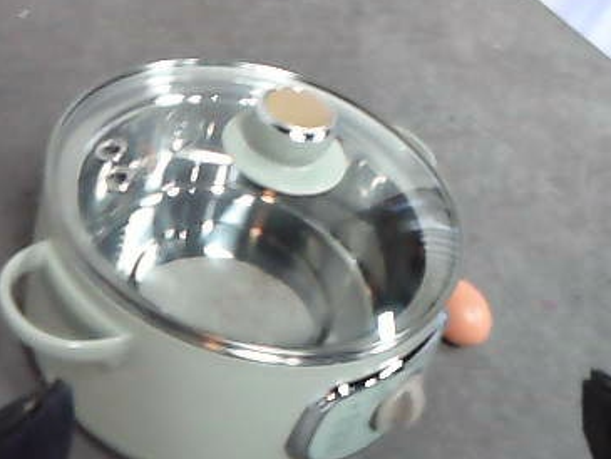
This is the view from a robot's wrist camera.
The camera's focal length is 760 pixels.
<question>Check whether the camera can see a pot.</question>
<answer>yep</answer>
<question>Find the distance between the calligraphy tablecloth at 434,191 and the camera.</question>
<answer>I don't see any calligraphy tablecloth in this image.</answer>
